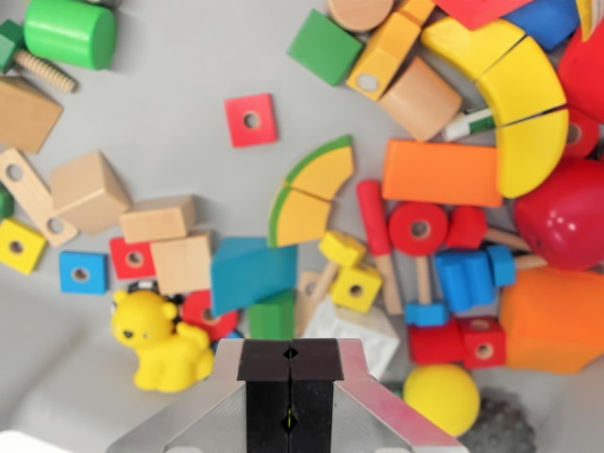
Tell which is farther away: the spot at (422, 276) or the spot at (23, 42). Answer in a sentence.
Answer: As for the spot at (422, 276) and the spot at (23, 42), the farther away is the spot at (422, 276).
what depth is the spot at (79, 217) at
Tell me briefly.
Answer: The depth at the spot at (79, 217) is 36.2 cm.
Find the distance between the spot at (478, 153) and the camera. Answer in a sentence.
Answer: The z-distance from the camera to the spot at (478, 153) is 36.2 cm.
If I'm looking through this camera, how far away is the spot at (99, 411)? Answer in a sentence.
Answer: Along the camera's viewing axis, the spot at (99, 411) is 37.1 cm out.
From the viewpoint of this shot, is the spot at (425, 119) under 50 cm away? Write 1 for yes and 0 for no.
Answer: 1
